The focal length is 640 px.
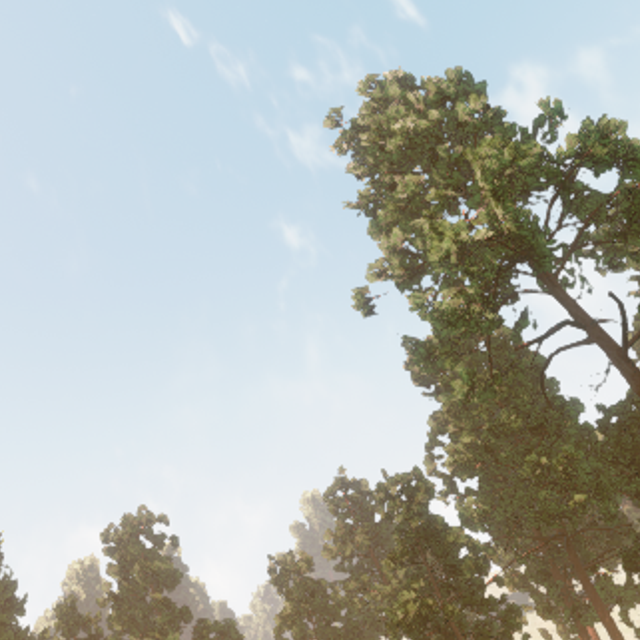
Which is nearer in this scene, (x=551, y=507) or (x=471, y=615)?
(x=551, y=507)

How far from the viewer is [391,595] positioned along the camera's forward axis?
172ft

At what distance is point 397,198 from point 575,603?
31206mm

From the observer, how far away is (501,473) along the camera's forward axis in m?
50.4

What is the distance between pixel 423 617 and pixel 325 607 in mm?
12764

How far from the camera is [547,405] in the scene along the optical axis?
47.8m

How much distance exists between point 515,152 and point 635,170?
20.0 feet

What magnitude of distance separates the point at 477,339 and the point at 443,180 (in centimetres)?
1610

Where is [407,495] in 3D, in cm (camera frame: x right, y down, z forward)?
(586, 1236, 4488)

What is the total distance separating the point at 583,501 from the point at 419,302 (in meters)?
16.4

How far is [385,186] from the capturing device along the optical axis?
168 feet

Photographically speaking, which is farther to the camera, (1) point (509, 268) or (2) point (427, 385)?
(2) point (427, 385)

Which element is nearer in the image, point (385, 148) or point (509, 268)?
point (509, 268)

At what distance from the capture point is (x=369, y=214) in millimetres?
50627

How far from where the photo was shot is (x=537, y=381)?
1868 inches

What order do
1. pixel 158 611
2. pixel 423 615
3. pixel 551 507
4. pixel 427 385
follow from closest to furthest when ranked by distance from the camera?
pixel 423 615 → pixel 551 507 → pixel 158 611 → pixel 427 385

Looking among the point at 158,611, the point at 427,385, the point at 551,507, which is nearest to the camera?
the point at 551,507

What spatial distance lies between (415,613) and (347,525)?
18947 millimetres

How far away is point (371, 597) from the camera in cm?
4845

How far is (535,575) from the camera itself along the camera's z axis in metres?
47.6

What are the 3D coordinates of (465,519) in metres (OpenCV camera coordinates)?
(10.09, 14.36, 46.32)

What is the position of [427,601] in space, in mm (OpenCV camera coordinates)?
(6088, 16527, 37440)

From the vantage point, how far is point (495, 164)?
3842 cm
